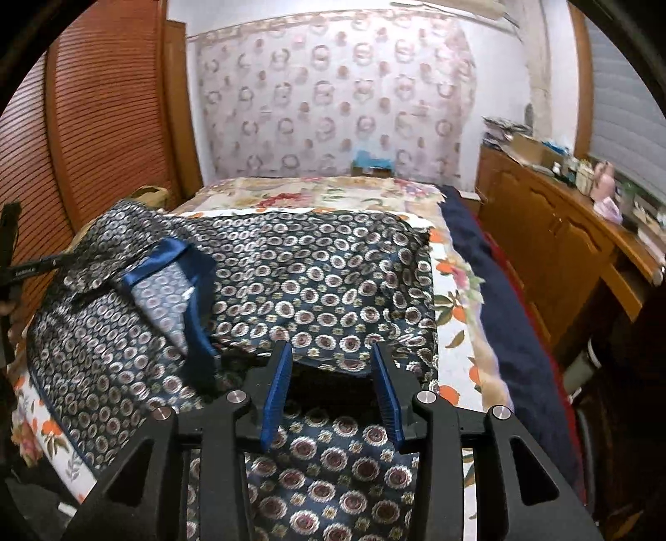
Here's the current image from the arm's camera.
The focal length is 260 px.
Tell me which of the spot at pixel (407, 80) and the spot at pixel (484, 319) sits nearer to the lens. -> the spot at pixel (484, 319)
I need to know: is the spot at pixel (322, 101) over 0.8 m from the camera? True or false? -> true
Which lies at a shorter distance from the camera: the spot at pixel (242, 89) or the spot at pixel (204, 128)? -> the spot at pixel (242, 89)
